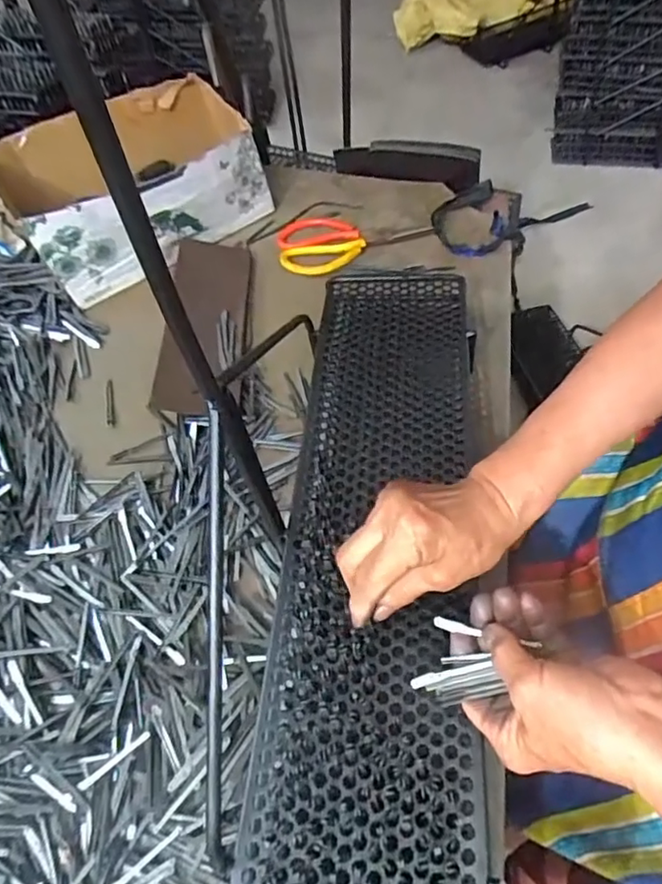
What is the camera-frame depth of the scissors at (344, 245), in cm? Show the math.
Edge pixels: (277, 234), (435, 234)
Real size across the view: about 20.5 cm
Size in pixels = 435 - 277 = 158 px
Focal length: about 580 px
Distance from the camera = focal length * real size / size in pixels = 580 * 20.5 / 158 = 75.3 cm
